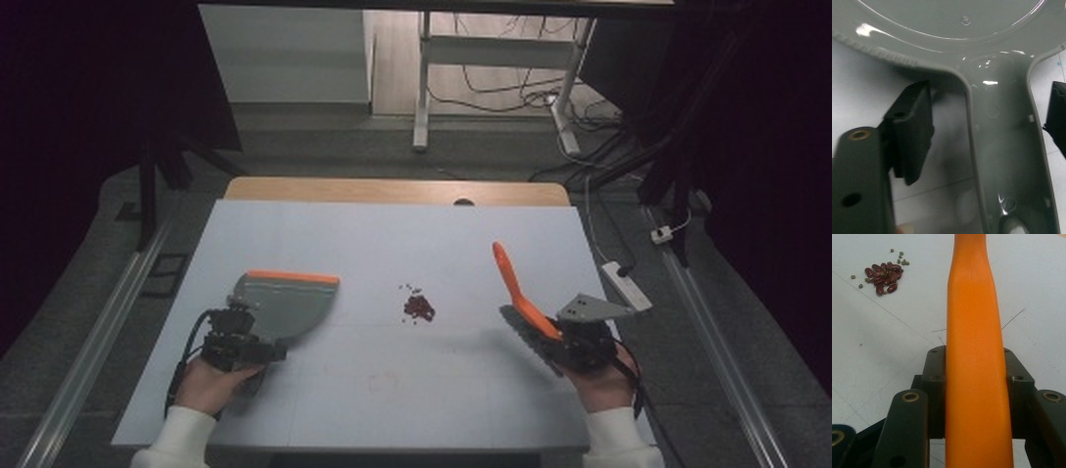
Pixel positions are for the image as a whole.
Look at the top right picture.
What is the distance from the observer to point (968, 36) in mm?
106

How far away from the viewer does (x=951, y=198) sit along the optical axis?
11.2cm

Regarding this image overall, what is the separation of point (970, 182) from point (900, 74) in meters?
0.07

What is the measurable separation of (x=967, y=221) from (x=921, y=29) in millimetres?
101

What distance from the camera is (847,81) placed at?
109mm

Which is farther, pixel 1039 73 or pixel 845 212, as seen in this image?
pixel 1039 73

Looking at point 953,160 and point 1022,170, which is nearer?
point 1022,170

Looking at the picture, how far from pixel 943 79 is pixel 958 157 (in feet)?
0.14

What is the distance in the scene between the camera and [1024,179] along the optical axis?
81 millimetres

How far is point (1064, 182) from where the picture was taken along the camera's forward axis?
117mm

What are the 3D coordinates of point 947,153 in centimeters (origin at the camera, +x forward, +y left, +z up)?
(11.2, 0.0, -1.9)

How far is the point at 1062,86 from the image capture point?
84 mm

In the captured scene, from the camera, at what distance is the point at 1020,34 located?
10.3 cm

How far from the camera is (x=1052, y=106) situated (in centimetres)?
8.7

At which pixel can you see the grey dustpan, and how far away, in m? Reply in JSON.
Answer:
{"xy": [1005, 146], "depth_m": 0.088}

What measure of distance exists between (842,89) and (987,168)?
7.8 centimetres

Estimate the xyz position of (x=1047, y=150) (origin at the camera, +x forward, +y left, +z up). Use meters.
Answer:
(0.116, -0.057, -0.020)

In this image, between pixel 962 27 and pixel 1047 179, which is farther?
pixel 962 27
